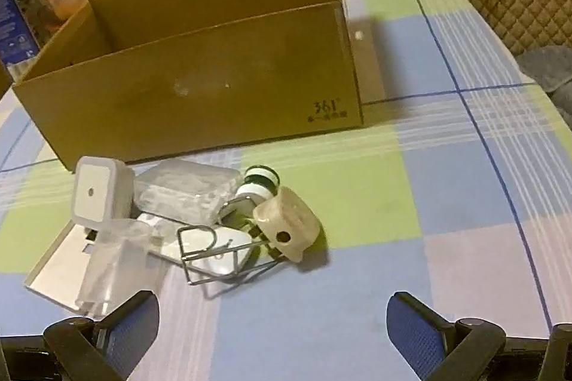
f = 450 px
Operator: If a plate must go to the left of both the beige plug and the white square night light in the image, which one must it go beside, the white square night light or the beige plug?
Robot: the white square night light
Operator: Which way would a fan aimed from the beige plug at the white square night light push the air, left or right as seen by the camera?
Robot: left
